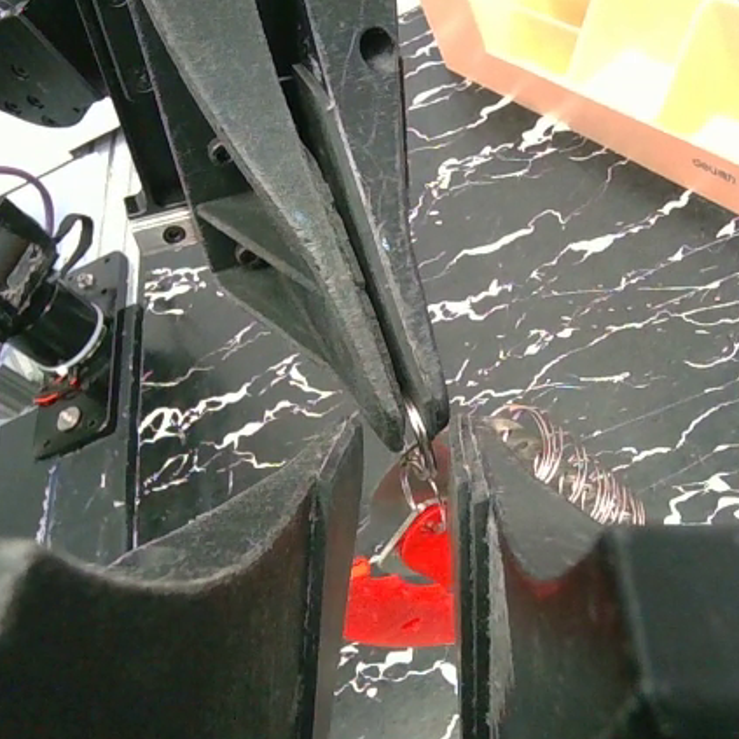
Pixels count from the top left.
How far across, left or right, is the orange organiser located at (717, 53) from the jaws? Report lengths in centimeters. Right: 18.0 centimeters.
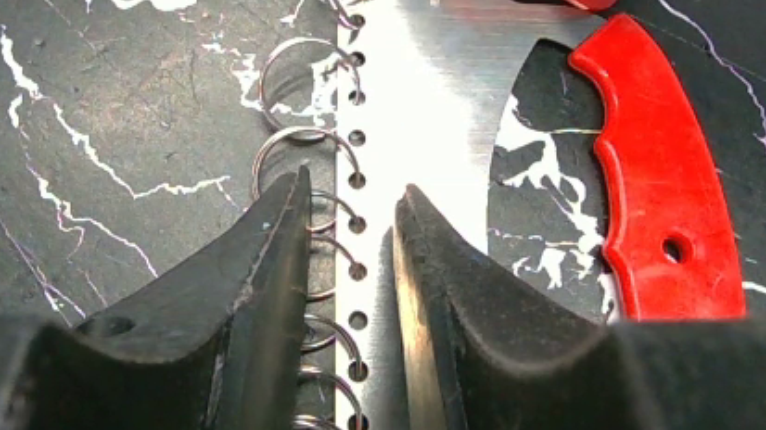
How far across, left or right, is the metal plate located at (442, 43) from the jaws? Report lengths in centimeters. Right: 2.2 centimeters.
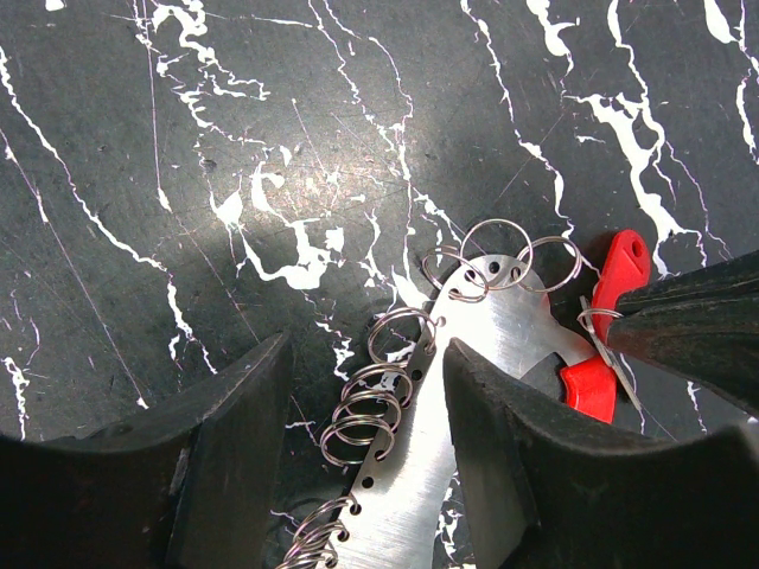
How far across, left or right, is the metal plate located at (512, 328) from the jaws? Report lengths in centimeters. Right: 5.2 centimeters.
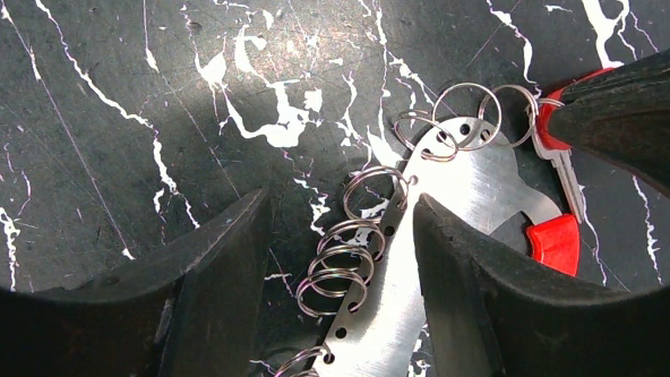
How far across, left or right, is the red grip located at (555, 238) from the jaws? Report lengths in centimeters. Right: 8.3 centimeters.
